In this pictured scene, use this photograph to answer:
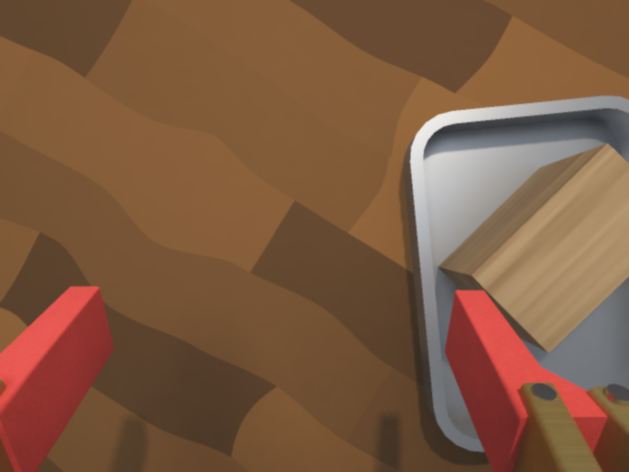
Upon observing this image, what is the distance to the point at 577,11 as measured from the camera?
218 mm

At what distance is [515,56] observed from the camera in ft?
0.720

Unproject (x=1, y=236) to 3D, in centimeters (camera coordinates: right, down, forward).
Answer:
(-16.3, 0.0, 23.0)

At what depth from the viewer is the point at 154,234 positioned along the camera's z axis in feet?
0.742

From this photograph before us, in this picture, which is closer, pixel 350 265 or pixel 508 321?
pixel 508 321

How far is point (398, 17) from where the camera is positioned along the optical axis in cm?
22.2

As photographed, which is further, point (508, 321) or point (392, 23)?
point (392, 23)

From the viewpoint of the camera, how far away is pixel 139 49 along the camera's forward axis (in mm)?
228

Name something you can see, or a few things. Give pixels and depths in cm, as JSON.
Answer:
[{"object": "block", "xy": [552, 246], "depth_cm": 16.3}]

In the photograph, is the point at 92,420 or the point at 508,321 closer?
the point at 508,321

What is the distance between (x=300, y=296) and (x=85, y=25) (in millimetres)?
179

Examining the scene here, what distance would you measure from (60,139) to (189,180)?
0.071 m

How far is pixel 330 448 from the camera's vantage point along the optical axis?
0.726ft

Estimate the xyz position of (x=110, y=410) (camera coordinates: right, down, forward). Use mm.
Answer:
(-105, 90, 226)

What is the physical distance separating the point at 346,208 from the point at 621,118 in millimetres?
133

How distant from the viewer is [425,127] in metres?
0.201

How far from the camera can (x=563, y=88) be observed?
0.716 ft
